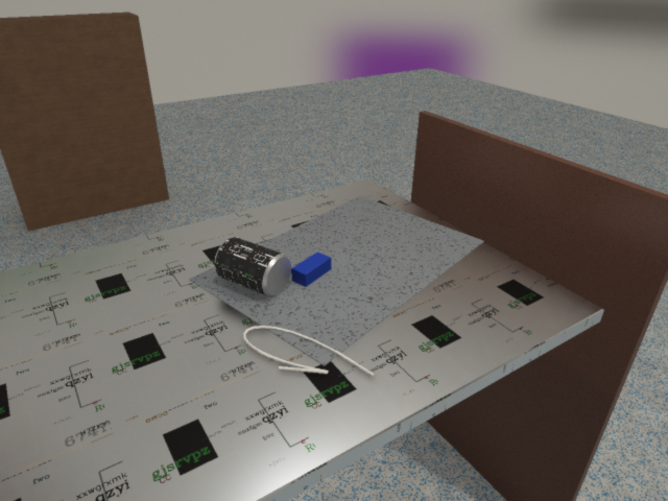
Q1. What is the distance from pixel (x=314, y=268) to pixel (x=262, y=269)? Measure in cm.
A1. 10.5 centimetres.

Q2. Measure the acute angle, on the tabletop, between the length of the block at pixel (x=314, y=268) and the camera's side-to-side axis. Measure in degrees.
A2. 53°.

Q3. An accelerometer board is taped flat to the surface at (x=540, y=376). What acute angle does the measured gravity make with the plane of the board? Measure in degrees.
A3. 0°.

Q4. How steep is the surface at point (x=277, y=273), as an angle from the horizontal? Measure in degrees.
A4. 90°.

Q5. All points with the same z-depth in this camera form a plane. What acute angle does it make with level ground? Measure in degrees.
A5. 59°.

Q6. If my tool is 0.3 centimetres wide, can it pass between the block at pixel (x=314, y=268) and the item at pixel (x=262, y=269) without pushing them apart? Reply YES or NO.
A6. YES.

